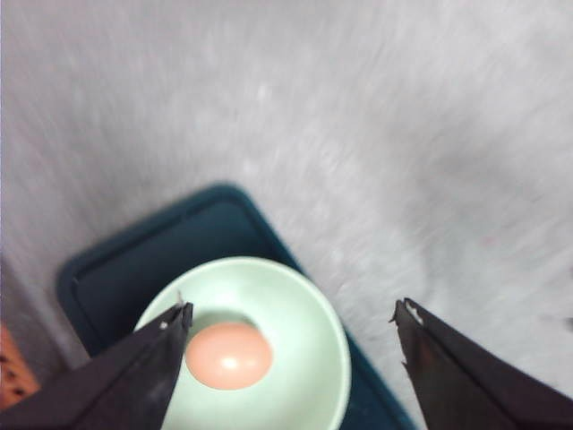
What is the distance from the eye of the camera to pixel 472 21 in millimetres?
548

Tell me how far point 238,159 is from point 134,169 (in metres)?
0.091

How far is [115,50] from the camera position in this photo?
1.320 ft

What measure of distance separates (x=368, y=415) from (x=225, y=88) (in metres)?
0.324

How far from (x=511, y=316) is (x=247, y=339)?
0.246m

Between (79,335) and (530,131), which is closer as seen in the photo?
(79,335)

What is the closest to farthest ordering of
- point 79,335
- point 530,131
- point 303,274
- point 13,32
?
point 79,335
point 303,274
point 13,32
point 530,131

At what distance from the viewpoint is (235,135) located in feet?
1.286

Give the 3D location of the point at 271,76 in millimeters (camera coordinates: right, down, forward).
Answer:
(-28, -146, 433)

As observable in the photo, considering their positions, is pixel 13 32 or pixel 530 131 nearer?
pixel 13 32

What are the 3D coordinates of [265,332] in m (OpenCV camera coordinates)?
(-0.025, 0.091, 0.311)

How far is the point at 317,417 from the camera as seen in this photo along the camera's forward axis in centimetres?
26.5

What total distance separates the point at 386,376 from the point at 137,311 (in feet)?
0.657

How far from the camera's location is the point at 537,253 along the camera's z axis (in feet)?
1.348

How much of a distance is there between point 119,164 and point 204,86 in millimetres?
118

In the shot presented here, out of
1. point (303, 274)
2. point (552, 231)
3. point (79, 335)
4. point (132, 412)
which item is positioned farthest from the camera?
point (552, 231)

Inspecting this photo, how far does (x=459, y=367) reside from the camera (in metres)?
0.088

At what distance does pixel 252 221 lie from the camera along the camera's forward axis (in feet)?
1.157

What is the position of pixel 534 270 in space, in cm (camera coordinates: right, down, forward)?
(23.1, 5.6, 40.1)

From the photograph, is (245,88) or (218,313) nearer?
(218,313)

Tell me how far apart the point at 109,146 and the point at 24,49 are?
13.3cm

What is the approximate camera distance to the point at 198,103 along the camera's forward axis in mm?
398

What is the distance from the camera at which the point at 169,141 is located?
1.227 ft
